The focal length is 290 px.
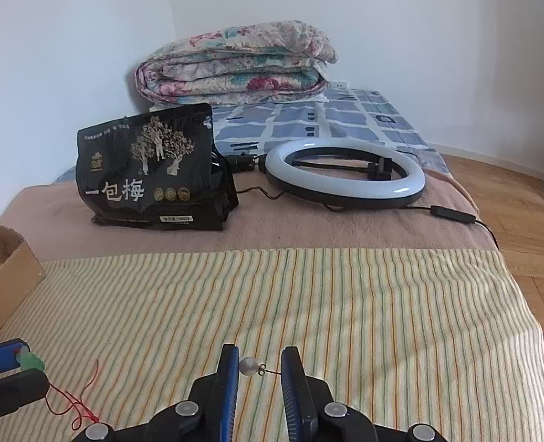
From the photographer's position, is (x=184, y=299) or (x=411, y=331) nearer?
(x=411, y=331)

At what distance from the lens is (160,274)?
29.4 cm

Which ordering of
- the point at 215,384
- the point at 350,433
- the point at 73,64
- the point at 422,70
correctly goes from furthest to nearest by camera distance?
the point at 422,70 → the point at 73,64 → the point at 215,384 → the point at 350,433

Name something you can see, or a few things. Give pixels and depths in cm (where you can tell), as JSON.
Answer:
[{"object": "pendant", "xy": [36, 363], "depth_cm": 11.3}, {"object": "pearl earring", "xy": [248, 366], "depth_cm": 11.3}, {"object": "cord", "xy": [77, 405]}]

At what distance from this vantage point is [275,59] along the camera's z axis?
94.1 cm

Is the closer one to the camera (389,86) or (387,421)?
(387,421)

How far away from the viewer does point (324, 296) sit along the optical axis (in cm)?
25.3

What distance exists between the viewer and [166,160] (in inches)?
13.48

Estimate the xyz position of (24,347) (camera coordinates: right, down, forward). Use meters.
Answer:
(-0.155, 0.070, 0.121)

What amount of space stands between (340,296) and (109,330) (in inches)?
8.74

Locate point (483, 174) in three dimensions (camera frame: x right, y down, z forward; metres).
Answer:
(1.140, -0.308, 1.284)

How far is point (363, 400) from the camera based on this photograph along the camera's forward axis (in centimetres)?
17.2

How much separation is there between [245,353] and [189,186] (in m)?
0.202

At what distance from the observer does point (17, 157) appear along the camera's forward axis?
555 millimetres

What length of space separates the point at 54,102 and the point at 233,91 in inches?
24.86

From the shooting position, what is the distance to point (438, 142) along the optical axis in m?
1.449

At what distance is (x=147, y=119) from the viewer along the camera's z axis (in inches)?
12.74

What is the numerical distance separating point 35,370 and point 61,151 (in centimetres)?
86.1
